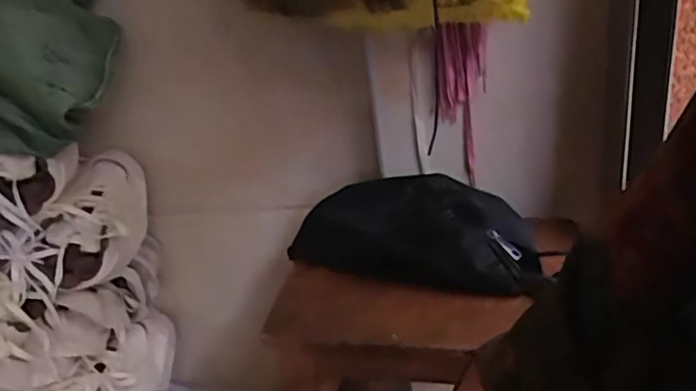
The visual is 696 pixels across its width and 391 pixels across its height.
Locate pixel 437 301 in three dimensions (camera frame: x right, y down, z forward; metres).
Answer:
(0.092, 0.108, 0.628)

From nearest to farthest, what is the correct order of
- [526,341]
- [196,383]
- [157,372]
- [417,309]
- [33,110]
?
1. [526,341]
2. [417,309]
3. [33,110]
4. [157,372]
5. [196,383]

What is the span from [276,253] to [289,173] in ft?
0.58

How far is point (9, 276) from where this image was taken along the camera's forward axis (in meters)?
0.75

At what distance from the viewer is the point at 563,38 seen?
65.3 centimetres

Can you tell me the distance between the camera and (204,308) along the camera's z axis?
3.397 feet

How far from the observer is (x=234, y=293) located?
1.02m

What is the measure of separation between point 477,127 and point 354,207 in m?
0.17

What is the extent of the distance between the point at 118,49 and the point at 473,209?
1.698 feet

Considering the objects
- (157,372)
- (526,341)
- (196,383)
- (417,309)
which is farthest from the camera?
(196,383)

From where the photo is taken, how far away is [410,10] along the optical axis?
548mm

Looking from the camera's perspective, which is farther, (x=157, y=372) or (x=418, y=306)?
(x=157, y=372)

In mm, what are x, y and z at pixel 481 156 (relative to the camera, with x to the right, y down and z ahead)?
(159, -47, 729)

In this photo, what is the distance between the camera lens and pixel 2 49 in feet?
2.22

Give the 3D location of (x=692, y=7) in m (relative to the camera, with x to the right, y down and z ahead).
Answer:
(0.339, -0.186, 0.600)

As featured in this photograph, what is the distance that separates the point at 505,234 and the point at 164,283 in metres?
0.63

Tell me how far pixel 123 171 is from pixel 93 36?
0.754 feet

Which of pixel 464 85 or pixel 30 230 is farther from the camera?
pixel 30 230

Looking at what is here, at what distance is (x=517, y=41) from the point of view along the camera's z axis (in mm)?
639

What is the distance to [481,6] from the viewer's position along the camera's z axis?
0.53m

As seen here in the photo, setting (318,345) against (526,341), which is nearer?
(526,341)

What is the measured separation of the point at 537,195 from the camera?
74.1cm

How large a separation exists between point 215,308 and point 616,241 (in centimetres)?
85.4
